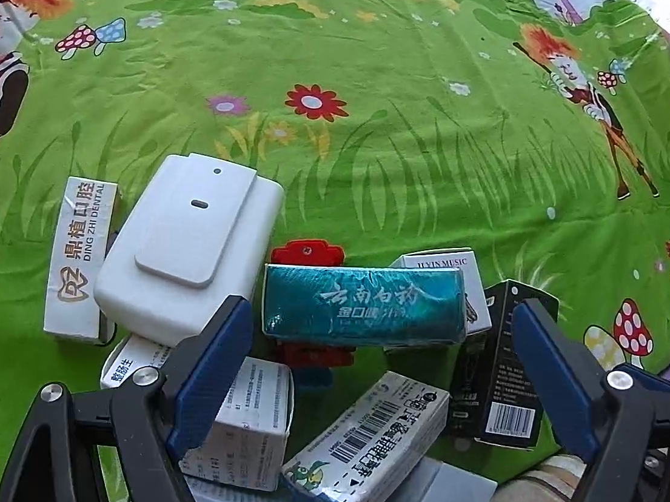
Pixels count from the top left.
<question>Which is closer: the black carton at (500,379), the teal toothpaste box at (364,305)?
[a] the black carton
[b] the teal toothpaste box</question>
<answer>b</answer>
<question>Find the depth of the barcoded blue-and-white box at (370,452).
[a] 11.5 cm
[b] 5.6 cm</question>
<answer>a</answer>
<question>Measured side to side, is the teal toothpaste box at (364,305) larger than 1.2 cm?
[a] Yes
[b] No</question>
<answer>a</answer>
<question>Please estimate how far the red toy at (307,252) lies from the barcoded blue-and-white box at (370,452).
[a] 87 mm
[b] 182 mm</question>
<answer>a</answer>
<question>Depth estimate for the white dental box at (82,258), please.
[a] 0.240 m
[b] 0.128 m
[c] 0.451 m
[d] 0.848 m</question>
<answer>b</answer>
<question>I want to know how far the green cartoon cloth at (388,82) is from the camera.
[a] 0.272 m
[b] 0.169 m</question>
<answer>a</answer>
